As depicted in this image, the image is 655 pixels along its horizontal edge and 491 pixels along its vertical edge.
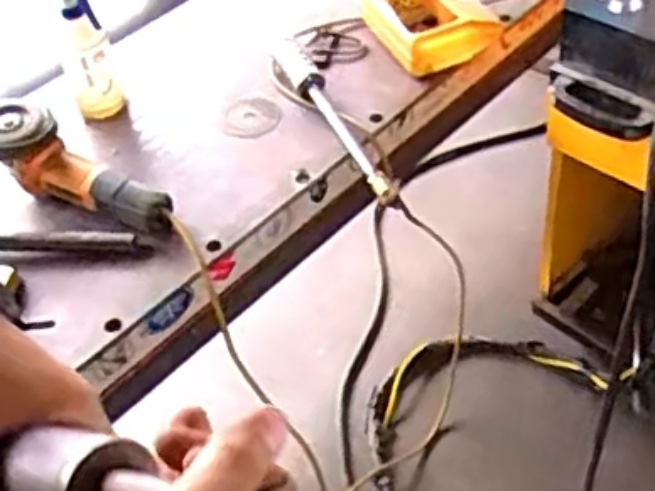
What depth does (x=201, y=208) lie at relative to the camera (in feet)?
4.161

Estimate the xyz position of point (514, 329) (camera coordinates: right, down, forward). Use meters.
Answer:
(0.344, 0.156, 1.739)

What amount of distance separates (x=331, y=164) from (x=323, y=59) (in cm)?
28.2

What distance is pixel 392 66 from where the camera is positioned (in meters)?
1.480

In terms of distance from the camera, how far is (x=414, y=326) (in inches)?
78.27

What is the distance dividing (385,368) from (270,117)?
2.364 feet

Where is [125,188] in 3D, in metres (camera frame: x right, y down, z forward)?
(-0.258, -0.074, 1.227)

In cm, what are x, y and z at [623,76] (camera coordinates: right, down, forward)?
(39.8, -22.7, 125.7)

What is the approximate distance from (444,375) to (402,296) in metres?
0.338

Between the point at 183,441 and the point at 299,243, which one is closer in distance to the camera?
the point at 183,441

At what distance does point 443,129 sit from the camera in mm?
1673

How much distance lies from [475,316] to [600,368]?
0.847ft

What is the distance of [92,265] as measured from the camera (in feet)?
3.981

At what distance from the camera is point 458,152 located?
2.312 metres

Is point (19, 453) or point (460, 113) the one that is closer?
point (19, 453)

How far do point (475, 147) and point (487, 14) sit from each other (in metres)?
0.818

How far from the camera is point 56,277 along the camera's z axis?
1200 mm

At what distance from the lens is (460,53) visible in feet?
4.662

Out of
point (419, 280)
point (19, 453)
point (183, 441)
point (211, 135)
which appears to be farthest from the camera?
point (419, 280)

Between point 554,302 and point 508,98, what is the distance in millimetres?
698

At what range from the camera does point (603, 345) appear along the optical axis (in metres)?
1.649

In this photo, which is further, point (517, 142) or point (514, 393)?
point (517, 142)

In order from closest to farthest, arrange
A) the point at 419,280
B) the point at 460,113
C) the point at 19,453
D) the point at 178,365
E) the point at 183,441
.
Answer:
the point at 183,441, the point at 19,453, the point at 178,365, the point at 460,113, the point at 419,280
